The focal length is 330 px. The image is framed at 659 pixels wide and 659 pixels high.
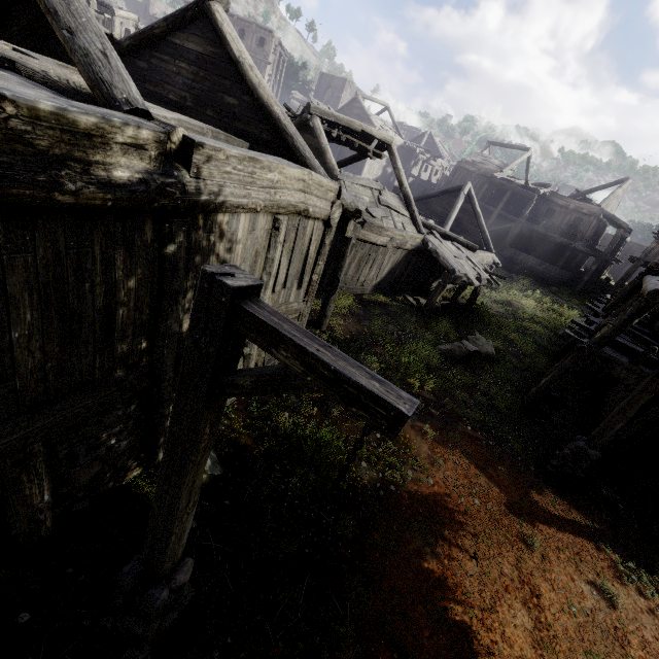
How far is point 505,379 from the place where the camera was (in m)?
13.4

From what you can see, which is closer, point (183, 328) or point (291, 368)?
point (291, 368)

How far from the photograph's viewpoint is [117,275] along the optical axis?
3.64 meters

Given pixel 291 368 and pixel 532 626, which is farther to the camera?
pixel 532 626

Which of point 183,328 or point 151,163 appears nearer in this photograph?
point 151,163

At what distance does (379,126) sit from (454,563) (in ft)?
137

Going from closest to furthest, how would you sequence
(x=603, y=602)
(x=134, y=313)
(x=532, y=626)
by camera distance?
1. (x=134, y=313)
2. (x=532, y=626)
3. (x=603, y=602)

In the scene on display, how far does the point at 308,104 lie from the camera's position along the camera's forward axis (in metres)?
13.7

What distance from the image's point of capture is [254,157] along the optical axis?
4699 mm

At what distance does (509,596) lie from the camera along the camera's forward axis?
6.04 m

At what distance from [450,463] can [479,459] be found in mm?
1065

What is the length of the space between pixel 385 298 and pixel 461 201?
11500 mm

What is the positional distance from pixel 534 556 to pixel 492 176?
32.1m

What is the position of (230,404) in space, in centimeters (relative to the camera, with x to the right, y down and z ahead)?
(-226, 170, 750)

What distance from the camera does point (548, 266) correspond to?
2819cm

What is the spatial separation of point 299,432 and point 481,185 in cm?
3584

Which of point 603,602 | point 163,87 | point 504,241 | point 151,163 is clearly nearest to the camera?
point 151,163

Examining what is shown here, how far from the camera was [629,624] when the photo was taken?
636 centimetres

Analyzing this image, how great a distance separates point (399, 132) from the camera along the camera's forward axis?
39656mm

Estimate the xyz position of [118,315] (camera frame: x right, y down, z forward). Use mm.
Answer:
(-2464, -163, 3855)

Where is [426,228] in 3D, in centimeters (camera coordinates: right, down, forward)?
(562, -586, 1905)

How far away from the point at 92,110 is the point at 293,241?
14.0 ft

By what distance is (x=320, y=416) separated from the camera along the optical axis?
26.8 feet
